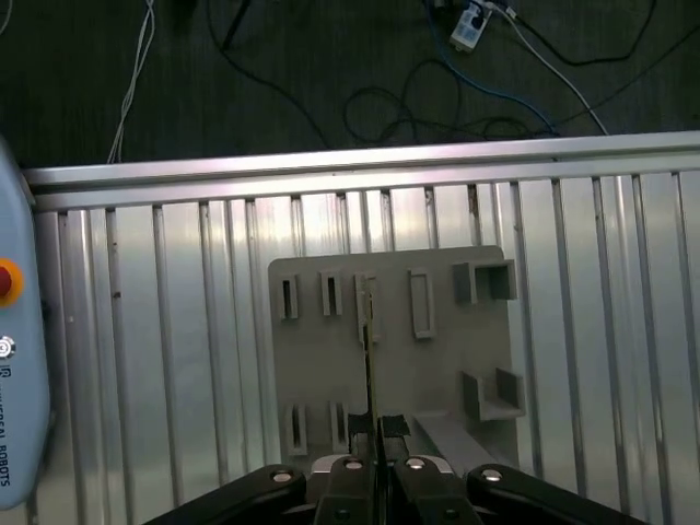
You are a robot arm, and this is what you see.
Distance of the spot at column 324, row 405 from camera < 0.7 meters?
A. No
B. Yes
B. Yes

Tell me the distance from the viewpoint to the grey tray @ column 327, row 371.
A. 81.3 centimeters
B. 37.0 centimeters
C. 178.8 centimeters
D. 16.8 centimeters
B. 37.0 centimeters

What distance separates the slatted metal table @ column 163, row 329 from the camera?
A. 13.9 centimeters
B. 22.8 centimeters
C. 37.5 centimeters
C. 37.5 centimeters

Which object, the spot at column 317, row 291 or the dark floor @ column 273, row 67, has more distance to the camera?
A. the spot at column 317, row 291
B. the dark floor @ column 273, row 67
B. the dark floor @ column 273, row 67

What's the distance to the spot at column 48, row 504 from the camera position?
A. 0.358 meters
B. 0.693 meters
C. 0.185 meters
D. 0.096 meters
A. 0.358 meters

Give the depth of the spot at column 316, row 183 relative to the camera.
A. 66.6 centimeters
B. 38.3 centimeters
B. 38.3 centimeters

